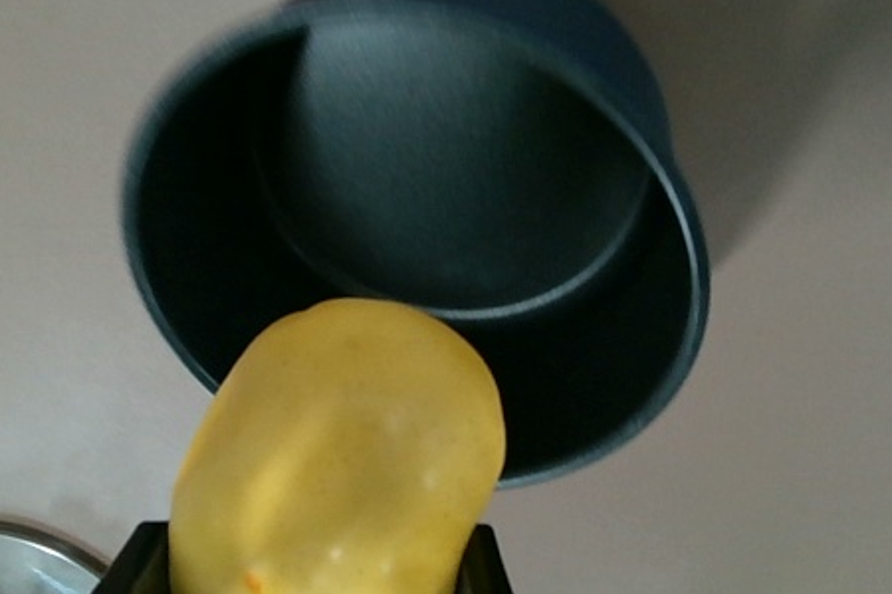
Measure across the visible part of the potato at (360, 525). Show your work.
Real span ≈ 6.0 cm
Edge pixels: (181, 465), (461, 559)
Apparent span = sqrt((461 - 181)^2 + (559 - 465)^2) = 295 px
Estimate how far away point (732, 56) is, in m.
0.239
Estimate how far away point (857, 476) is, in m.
0.323
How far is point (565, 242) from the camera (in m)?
0.282
